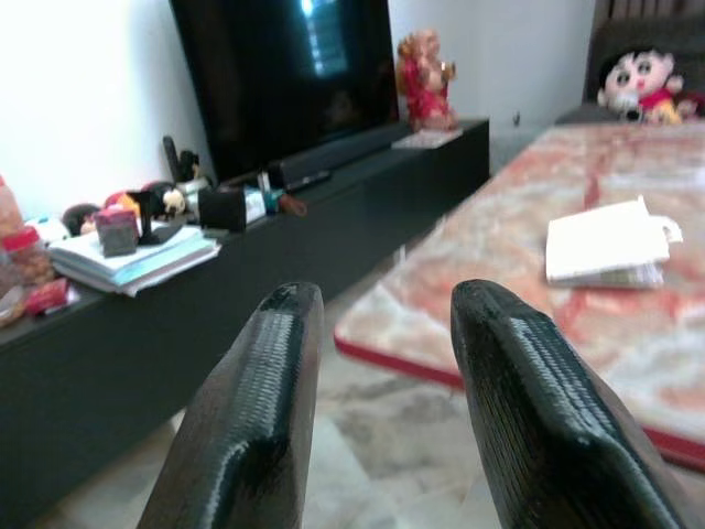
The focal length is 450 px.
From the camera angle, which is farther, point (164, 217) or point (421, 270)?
point (164, 217)

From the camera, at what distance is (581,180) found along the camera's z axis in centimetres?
63.0

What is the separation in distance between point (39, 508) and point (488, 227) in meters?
0.96

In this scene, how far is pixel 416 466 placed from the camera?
109.0 centimetres

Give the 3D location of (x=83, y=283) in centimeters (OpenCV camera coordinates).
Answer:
(-57.0, 3.8, 92.9)

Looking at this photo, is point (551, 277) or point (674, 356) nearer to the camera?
point (674, 356)

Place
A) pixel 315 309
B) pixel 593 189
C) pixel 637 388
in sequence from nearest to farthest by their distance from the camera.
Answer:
pixel 315 309 → pixel 637 388 → pixel 593 189

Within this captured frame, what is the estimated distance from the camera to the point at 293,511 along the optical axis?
6.5cm

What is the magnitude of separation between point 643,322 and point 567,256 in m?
0.09

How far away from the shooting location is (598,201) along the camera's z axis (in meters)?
0.55

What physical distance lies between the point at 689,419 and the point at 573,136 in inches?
30.78

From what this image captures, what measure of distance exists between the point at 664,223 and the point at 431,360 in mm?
250

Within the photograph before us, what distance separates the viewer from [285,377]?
6.2 cm

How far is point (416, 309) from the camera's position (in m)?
0.38

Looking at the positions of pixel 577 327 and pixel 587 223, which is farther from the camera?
pixel 587 223

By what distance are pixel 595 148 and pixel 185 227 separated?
84.8 cm

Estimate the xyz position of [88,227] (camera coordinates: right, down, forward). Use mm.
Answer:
(-649, -92, 1079)

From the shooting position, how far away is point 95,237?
3.335ft

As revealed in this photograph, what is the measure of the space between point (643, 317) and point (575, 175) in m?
0.38

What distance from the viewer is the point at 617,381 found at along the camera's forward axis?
0.27m

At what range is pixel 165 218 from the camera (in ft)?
4.04

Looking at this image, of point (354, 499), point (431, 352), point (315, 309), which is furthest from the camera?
point (354, 499)

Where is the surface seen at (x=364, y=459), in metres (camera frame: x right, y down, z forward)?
(0.020, 0.490, 1.130)
